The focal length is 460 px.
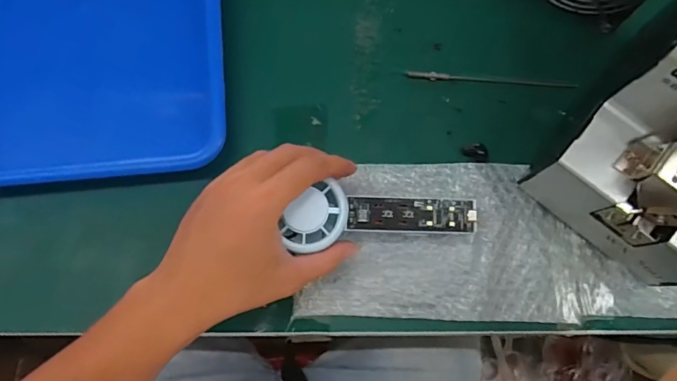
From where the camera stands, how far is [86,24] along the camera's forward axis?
48.9 cm

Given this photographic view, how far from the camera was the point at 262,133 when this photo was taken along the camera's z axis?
1.269ft

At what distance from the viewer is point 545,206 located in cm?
37.1

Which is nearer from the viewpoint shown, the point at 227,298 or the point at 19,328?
the point at 227,298

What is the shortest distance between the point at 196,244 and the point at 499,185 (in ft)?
0.777

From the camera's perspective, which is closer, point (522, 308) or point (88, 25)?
point (522, 308)

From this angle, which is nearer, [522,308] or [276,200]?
[276,200]

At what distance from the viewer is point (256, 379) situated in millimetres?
509

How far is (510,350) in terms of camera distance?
1021 mm

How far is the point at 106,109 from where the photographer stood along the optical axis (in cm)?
51.3

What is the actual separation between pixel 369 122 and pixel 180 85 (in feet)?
0.901

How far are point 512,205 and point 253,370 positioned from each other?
1.105 feet

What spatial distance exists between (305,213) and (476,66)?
21.0cm

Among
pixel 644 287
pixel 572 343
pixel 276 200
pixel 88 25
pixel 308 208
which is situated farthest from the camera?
pixel 572 343

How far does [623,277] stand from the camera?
355 millimetres

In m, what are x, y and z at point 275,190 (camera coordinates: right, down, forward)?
(-0.038, 0.000, 0.276)

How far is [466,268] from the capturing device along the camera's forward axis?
360mm

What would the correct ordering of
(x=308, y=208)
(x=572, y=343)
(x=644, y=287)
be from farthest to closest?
(x=572, y=343)
(x=644, y=287)
(x=308, y=208)

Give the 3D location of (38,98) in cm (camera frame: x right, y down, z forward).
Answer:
(-30.4, -9.4, 46.7)

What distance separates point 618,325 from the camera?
355 mm

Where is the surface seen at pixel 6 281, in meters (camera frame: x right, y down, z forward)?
(-0.274, 0.075, 0.380)

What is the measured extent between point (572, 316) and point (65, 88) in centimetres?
52.7

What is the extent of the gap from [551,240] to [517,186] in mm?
50
